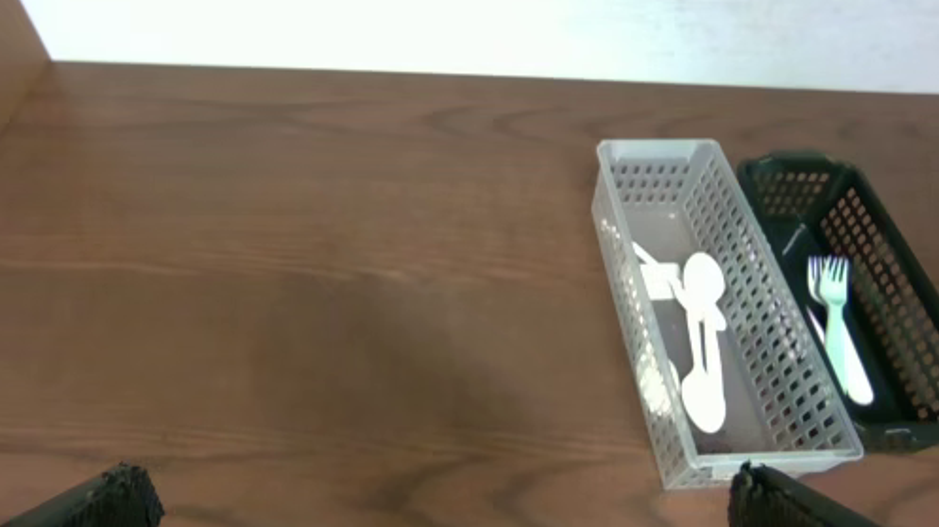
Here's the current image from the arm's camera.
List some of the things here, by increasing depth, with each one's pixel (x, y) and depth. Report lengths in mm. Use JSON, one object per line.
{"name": "white plastic knife", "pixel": [860, 391], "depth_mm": 548}
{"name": "light blue plastic fork", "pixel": [834, 271], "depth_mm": 605}
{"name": "white plastic basket", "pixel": [675, 197], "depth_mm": 674}

